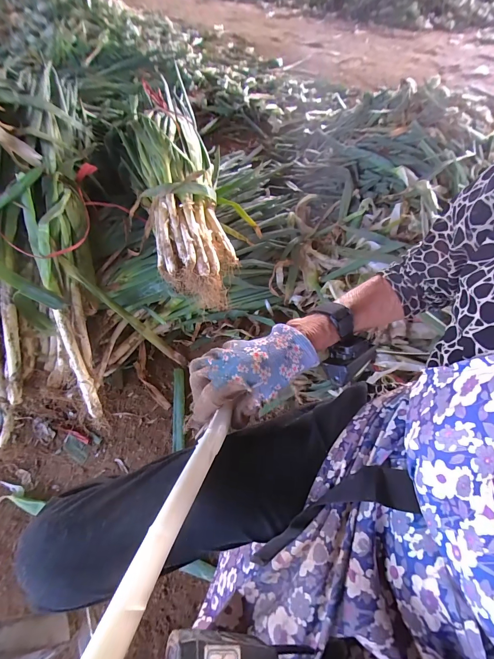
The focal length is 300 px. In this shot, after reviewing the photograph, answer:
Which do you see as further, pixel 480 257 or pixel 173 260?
pixel 173 260

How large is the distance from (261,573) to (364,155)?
1239 mm

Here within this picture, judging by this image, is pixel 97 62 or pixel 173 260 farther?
pixel 97 62

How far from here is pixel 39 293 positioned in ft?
2.21

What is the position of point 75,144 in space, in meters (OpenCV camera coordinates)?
(-0.488, -0.525, 0.844)

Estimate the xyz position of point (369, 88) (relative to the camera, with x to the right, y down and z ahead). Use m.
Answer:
(0.840, -1.653, 2.036)

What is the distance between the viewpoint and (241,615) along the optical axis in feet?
0.96

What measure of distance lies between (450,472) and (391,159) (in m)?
1.12

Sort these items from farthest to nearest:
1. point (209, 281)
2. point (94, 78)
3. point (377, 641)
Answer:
point (94, 78) → point (209, 281) → point (377, 641)

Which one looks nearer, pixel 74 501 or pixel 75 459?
pixel 74 501

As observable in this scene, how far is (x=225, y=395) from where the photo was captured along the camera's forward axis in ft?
0.93

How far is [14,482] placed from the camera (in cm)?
69.2

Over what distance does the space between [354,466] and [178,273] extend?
56.3 centimetres

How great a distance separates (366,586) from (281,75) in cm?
262.3

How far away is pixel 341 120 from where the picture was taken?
1.33 meters

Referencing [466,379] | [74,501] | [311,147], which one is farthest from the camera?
[311,147]

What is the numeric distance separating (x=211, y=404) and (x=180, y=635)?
153 millimetres

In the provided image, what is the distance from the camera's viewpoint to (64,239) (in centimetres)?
71.1

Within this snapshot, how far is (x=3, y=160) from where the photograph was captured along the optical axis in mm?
716

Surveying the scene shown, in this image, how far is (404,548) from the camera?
23.1 centimetres

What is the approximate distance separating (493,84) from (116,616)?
299.8cm

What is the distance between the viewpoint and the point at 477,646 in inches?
7.34

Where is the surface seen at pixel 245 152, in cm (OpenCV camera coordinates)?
(-0.8, -91.0, 153.0)
